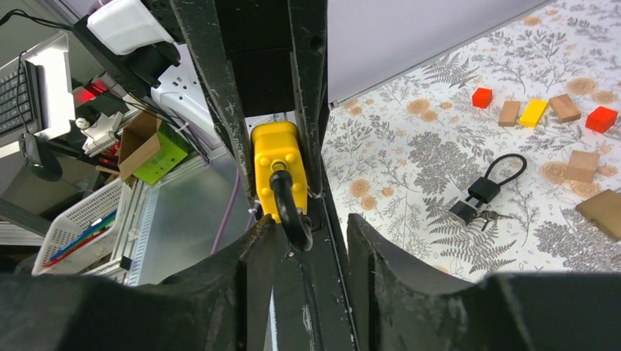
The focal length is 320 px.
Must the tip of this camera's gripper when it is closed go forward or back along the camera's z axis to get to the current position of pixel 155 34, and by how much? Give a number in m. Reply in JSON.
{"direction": "forward", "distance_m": 0.217}

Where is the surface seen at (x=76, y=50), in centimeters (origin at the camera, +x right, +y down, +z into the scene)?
(-47.9, -26.0, 63.3)

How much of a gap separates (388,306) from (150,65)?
20.41 inches

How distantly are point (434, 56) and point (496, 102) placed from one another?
0.794ft

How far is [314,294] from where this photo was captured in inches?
20.00

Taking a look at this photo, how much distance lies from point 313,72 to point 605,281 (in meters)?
0.157

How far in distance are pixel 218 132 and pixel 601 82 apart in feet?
2.042

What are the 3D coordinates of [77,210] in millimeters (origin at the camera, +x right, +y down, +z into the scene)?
(-868, 115, 1151)

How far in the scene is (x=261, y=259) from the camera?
0.336 ft

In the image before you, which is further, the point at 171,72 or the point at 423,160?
the point at 423,160

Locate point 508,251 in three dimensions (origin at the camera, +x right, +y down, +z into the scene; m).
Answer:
(0.264, 0.098, 0.425)

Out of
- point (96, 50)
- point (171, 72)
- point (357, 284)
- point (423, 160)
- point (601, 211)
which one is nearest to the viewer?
point (357, 284)

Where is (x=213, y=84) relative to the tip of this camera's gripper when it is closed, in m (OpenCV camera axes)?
(-0.052, -0.068, 0.016)

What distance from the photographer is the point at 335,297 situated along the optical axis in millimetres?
490

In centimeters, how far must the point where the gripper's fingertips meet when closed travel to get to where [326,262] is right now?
40.3

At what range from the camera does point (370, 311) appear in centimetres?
8.0

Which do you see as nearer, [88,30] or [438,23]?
[88,30]

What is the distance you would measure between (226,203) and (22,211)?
6.382ft

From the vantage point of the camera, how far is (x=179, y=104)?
0.488 meters

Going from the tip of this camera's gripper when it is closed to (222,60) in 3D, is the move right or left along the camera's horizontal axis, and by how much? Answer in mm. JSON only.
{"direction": "left", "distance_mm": 46}

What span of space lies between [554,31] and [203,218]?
0.836 metres

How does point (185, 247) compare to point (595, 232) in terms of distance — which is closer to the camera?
point (595, 232)

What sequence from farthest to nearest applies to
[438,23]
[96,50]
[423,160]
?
1. [438,23]
2. [423,160]
3. [96,50]

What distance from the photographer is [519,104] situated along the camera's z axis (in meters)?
0.542

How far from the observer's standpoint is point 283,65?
0.659 ft

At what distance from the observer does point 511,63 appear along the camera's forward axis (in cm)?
61.5

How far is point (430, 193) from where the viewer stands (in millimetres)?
527
